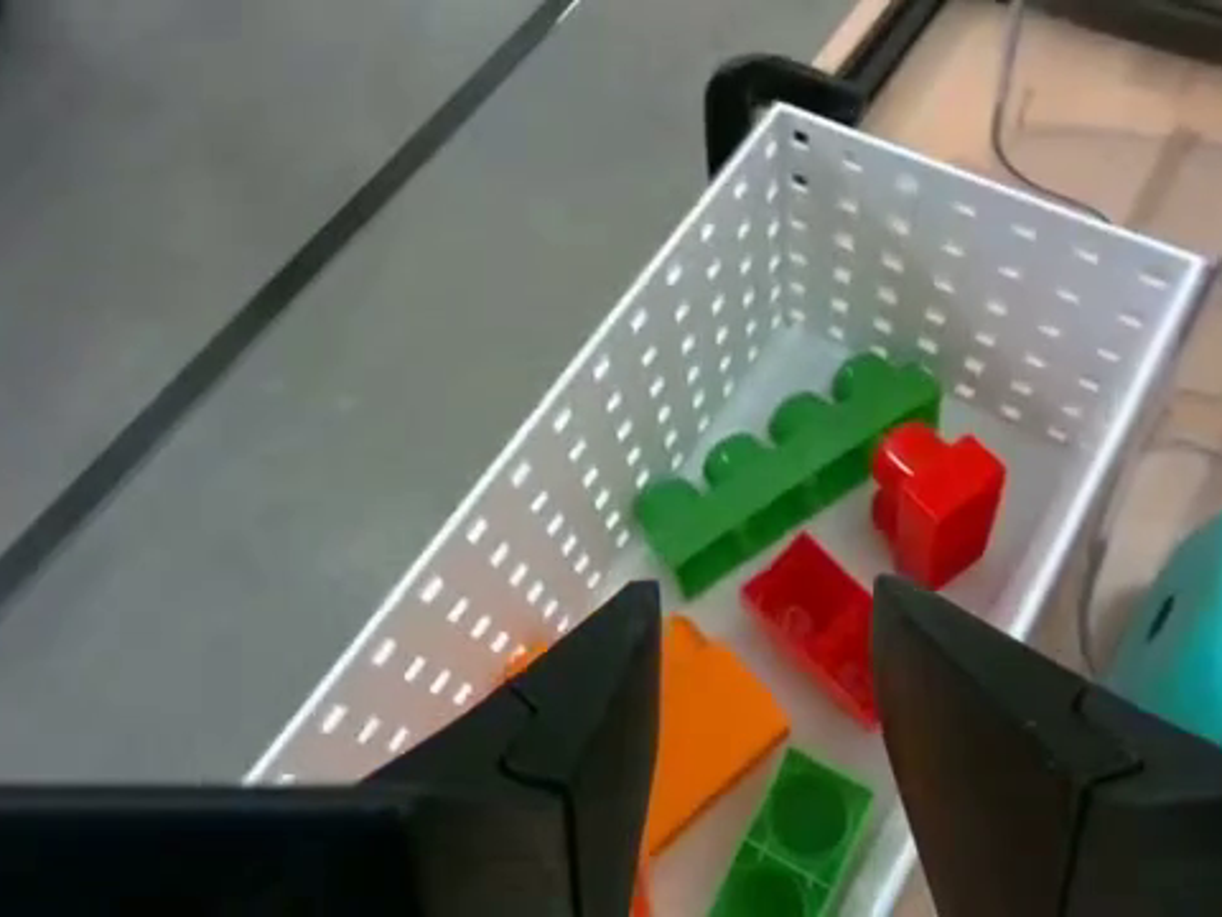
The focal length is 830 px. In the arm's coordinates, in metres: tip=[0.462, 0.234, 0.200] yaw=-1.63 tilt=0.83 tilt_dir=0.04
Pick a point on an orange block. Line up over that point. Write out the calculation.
Orange block: pixel (726, 724)
Where the gripper would land: (790, 772)
Gap right in the picture ≈ -0.020 m
Gap up in the picture ≈ 0.015 m
Picture right, in the arm's axes = (cos(yaw), sin(yaw)) = (cos(-1.63), sin(-1.63)) = (-0.059, -0.998)
Picture up, in the arm's axes = (-sin(yaw), cos(yaw)) = (0.998, -0.059)
Move = gap right · picture right + gap up · picture up = -0.020 · (-0.059, -0.998) + 0.015 · (0.998, -0.059) = (0.016, 0.019) m
Goal = tip + move = (0.462, 0.234) + (0.016, 0.019) = (0.478, 0.253) m
Length of the move = √(0.016² + 0.019²) = 0.025 m
Lined up already (within 0.02 m)? 0.025 ≥ 0.02, so no
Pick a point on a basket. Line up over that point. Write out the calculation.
Basket: pixel (851, 250)
Where the gripper would land: (790, 772)
Gap right in the picture ≈ 0.032 m
Gap up in the picture ≈ 0.181 m
Picture right, in the arm's axes = (cos(yaw), sin(yaw)) = (cos(-1.63), sin(-1.63)) = (-0.059, -0.998)
Picture up, in the arm's axes = (-sin(yaw), cos(yaw)) = (0.998, -0.059)
Move = gap right · picture right + gap up · picture up = 0.032 · (-0.059, -0.998) + 0.181 · (0.998, -0.059) = (0.179, -0.043) m
Goal = tip + move = (0.462, 0.234) + (0.179, -0.043) = (0.641, 0.191) m
Length of the move = √(0.179² + (-0.043)²) = 0.184 m
Lined up already (within 0.02 m)? 0.184 ≥ 0.02, so no
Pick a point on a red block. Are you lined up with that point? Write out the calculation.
Red block: pixel (940, 480)
Where the gripper would land: (790, 772)
Gap right in the picture ≈ 0.054 m
Gap up in the picture ≈ 0.086 m
Picture right, in the arm's axes = (cos(yaw), sin(yaw)) = (cos(-1.63), sin(-1.63)) = (-0.059, -0.998)
Picture up, in the arm's axes = (-sin(yaw), cos(yaw)) = (0.998, -0.059)
Move = gap right · picture right + gap up · picture up = 0.054 · (-0.059, -0.998) + 0.086 · (0.998, -0.059) = (0.083, -0.059) m
Goal = tip + move = (0.462, 0.234) + (0.083, -0.059) = (0.545, 0.175) m
Length of the move = √(0.083² + (-0.059)²) = 0.102 m
Lined up (within 0.02 m)? 0.102 ≥ 0.02, so no
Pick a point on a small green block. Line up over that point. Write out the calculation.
Small green block: pixel (777, 482)
Where the gripper would land: (790, 772)
Gap right in the picture ≈ 0.000 m
Gap up in the picture ≈ 0.102 m
Picture right, in the arm's axes = (cos(yaw), sin(yaw)) = (cos(-1.63), sin(-1.63)) = (-0.059, -0.998)
Picture up, in the arm's axes = (-sin(yaw), cos(yaw)) = (0.998, -0.059)
Move = gap right · picture right + gap up · picture up = 0.000 · (-0.059, -0.998) + 0.102 · (0.998, -0.059) = (0.102, -0.006) m
Goal = tip + move = (0.462, 0.234) + (0.102, -0.006) = (0.564, 0.228) m
Length of the move = √(0.102² + (-0.006)²) = 0.102 m
Lined up already (within 0.02 m)? 0.102 ≥ 0.02, so no
